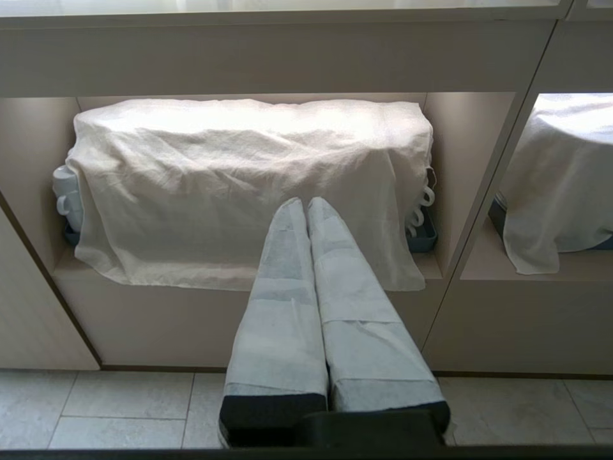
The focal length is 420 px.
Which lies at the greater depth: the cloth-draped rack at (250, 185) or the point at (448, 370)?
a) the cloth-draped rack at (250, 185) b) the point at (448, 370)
b

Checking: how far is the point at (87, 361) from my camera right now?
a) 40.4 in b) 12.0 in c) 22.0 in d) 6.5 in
a

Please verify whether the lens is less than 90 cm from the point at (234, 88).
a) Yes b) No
a

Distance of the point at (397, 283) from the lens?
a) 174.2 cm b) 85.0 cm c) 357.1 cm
b

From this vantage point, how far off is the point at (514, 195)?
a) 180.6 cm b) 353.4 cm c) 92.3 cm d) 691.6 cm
c

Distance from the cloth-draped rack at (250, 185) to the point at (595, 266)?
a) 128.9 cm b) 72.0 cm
b

